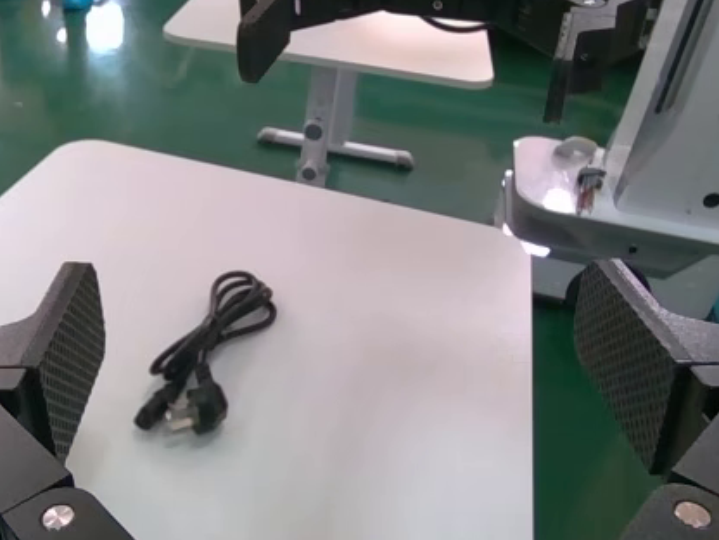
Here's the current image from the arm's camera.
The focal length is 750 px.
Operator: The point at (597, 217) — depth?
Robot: 1880 mm
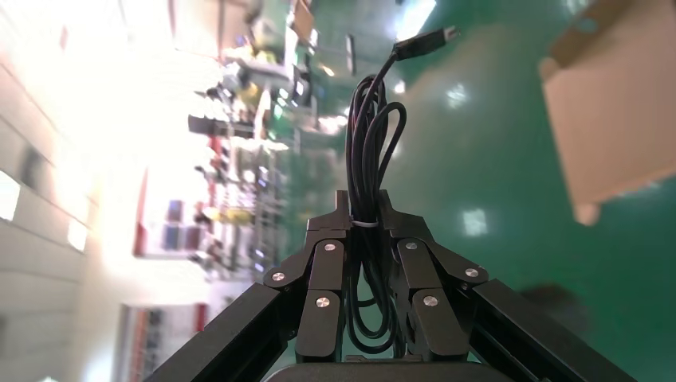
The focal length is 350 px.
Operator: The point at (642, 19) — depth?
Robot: 429 mm
